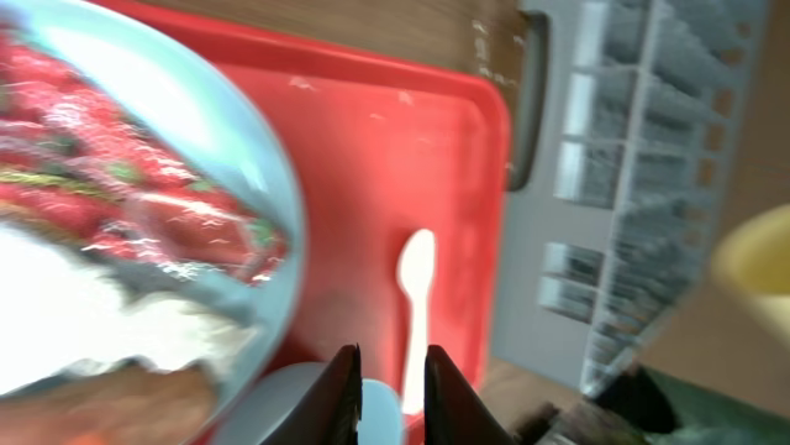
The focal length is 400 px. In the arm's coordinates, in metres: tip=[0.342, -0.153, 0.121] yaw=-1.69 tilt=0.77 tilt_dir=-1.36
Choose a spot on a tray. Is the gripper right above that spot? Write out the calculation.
Tray: at (393, 125)
Where the gripper would land: (215, 252)
Error right in the image ≈ 0.118 m
Error up in the image ≈ 0.057 m
Image right, in the arm's axes = (cos(yaw), sin(yaw)) = (cos(-1.69), sin(-1.69)) = (-0.119, -0.993)
Image up, in the arm's axes = (-sin(yaw), cos(yaw)) = (0.993, -0.119)
Move = error right × image right + error up × image up = 0.118 × (-0.119, -0.993) + 0.057 × (0.993, -0.119) = (0.043, -0.124) m
New position = tip + move = (0.342, -0.153) + (0.043, -0.124) = (0.385, -0.277) m
Distance to move = √(0.043² + (-0.124)²) = 0.131 m
Lined up (within 0.02 m)? 0.131 ≥ 0.02, so no
